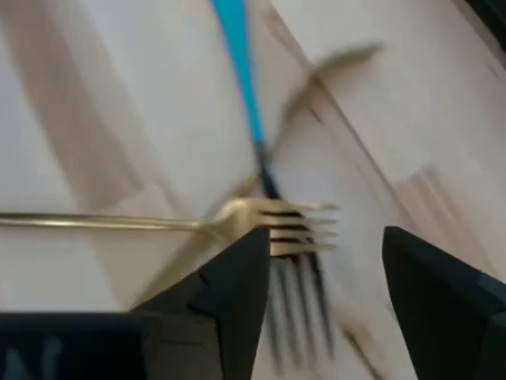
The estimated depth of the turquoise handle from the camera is 19.3 cm.
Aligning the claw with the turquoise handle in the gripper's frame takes 4.1 cm to the left and 5.8 cm up.
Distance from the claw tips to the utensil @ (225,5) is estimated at 15.3 cm.
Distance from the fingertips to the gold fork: 6.3 cm.
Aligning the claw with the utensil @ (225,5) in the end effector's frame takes 4.8 cm to the left and 7.6 cm up.
